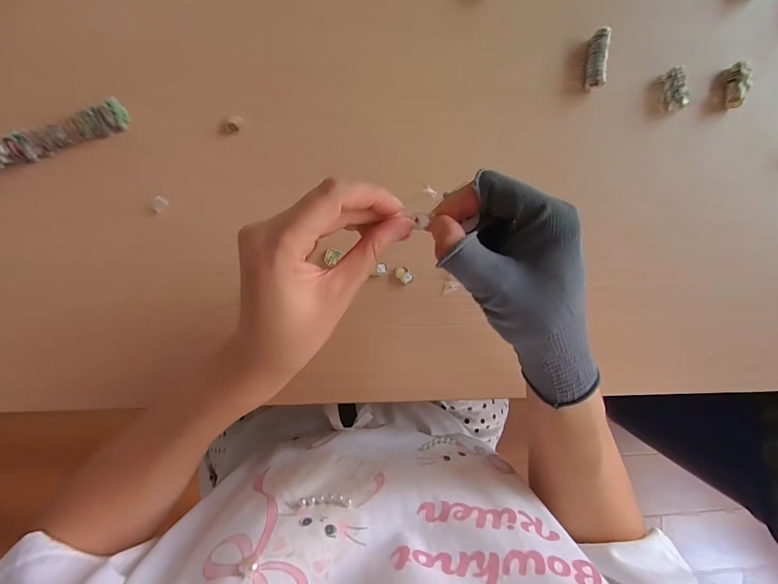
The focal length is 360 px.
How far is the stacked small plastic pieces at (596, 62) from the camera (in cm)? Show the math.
Endpoints: (600, 27), (593, 89)
True span: about 5.4 cm
Apparent span = sqrt((600 - 593)^2 + (89 - 27)^2) = 62 px
Distance from the camera = focal length * true span / apparent span = 360 * 5.4 / 62 = 31.4 cm
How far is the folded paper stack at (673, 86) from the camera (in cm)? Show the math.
Endpoints: (667, 71), (682, 108)
True span: about 3.6 cm
Apparent span = sqrt((682 - 667)^2 + (108 - 71)^2) = 40 px
Distance from the camera = focal length * true span / apparent span = 360 * 3.6 / 40 = 32.4 cm
